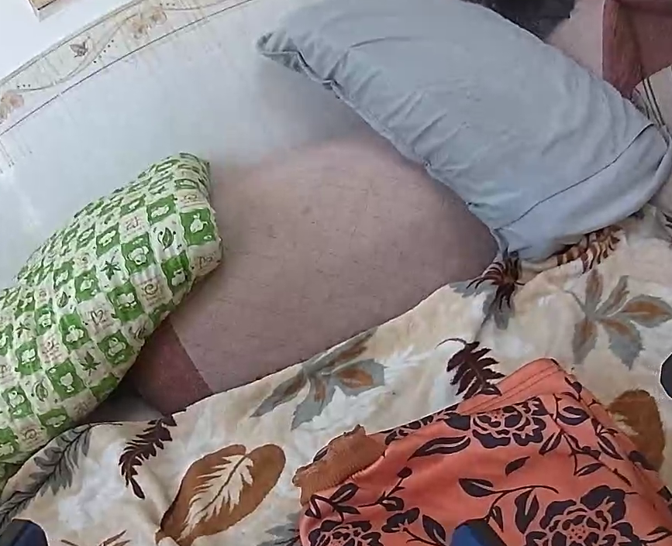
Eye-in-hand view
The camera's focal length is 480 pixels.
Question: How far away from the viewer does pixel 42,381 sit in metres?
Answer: 0.477 metres

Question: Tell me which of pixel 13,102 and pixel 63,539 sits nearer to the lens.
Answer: pixel 63,539

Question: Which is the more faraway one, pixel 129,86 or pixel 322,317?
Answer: pixel 129,86

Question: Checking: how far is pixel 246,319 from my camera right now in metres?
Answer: 0.610 metres

